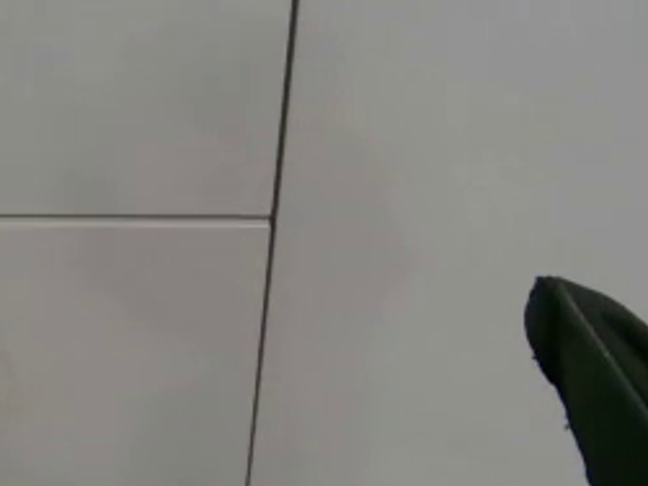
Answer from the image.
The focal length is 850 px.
the spot at pixel (388, 319) depth beyond the spot at pixel (83, 29) ... 0.112 m
the spot at pixel (388, 319) distance from the spot at pixel (158, 342) ... 0.102 m
the spot at pixel (83, 29) distance from the spot at pixel (1, 404) ... 0.200 m
